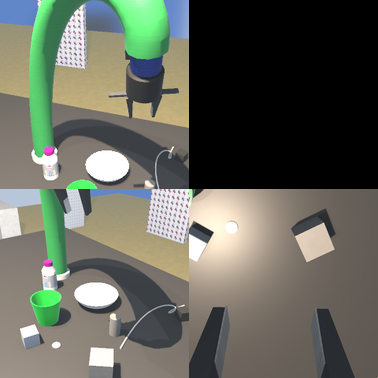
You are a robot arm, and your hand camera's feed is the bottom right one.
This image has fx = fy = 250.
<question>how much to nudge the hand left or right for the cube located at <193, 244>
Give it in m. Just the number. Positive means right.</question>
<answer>-0.13</answer>
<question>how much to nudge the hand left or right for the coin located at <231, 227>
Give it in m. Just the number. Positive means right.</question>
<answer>-0.07</answer>
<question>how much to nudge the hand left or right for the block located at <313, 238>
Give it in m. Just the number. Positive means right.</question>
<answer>+0.07</answer>
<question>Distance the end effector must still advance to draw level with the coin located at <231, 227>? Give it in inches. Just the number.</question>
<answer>12</answer>
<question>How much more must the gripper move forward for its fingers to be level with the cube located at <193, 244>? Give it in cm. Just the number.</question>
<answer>26</answer>
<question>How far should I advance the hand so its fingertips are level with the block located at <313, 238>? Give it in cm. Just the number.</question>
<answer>26</answer>
